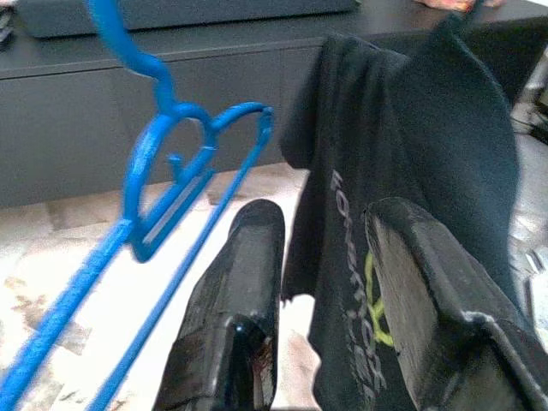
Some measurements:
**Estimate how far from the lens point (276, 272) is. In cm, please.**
approx. 6.8 cm

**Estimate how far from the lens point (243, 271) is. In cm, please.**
approx. 6.5 cm

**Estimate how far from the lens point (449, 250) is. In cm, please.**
approx. 6.8 cm

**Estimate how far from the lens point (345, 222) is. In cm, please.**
approx. 31.6 cm

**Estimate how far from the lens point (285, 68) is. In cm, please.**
approx. 80.4 cm

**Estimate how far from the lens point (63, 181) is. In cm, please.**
approx. 86.7 cm

